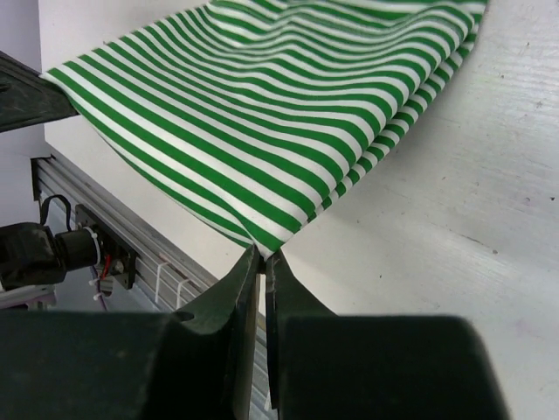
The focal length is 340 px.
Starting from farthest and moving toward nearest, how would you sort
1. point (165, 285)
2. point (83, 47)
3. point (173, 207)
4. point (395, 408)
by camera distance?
point (83, 47), point (165, 285), point (173, 207), point (395, 408)

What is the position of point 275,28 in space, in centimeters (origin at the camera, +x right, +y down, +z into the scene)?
(-0.3, -12.7, 23.1)

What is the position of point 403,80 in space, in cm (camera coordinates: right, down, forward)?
(6.2, -6.8, 17.0)

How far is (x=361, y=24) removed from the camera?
8.29 inches

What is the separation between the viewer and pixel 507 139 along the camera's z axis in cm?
18.8

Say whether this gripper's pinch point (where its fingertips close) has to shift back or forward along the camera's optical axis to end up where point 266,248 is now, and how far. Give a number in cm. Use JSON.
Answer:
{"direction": "back", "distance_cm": 1.8}

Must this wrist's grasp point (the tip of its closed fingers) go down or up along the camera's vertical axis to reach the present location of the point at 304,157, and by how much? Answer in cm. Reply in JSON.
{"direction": "up", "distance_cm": 4.2}

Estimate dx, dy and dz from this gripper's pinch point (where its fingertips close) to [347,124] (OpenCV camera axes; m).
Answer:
(0.038, -0.059, 0.009)

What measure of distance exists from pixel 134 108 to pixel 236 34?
0.102 m

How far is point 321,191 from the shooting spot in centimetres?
14.6

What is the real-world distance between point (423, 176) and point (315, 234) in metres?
0.098

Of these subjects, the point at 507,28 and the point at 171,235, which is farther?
the point at 171,235

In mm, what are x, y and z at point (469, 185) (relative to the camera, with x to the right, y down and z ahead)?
(114, -18, 204)

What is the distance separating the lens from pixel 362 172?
0.165 meters

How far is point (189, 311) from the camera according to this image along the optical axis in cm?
7.6

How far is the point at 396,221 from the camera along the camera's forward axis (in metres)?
0.237

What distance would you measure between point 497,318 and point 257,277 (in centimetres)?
17.9

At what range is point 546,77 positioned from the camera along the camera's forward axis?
173 mm

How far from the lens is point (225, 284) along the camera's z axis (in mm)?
97

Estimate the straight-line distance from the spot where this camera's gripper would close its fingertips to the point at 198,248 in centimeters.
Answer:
26.1

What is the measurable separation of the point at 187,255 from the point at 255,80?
0.275m

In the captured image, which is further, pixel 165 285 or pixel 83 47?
pixel 83 47

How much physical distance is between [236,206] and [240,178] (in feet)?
0.043

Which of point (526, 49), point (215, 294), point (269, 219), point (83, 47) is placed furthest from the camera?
point (83, 47)

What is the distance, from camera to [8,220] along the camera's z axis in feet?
2.377

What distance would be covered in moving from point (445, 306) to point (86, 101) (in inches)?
10.18

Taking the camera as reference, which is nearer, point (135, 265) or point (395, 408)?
point (395, 408)
